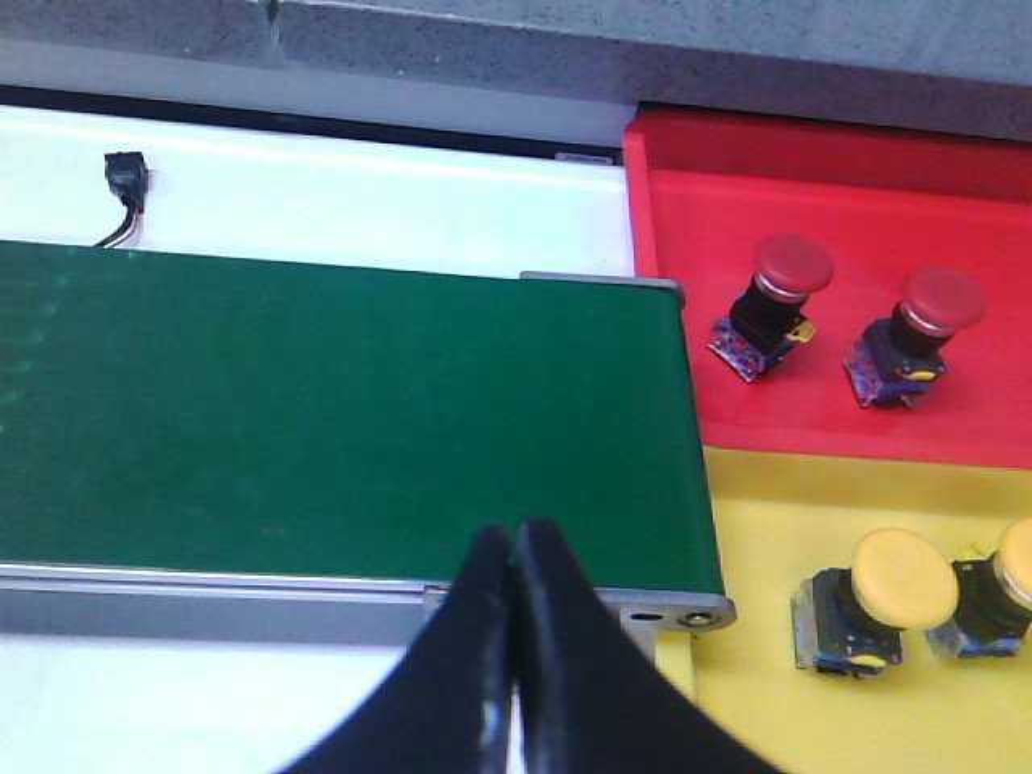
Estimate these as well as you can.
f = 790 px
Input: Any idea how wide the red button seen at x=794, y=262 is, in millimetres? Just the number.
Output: 36
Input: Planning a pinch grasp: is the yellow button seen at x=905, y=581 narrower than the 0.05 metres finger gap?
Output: yes
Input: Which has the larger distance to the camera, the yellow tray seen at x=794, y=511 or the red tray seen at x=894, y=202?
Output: red tray
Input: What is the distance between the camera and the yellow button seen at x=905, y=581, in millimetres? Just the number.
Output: 287
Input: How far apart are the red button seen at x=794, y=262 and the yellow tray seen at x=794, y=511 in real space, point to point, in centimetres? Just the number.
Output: 12.0
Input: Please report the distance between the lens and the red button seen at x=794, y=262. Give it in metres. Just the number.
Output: 0.378
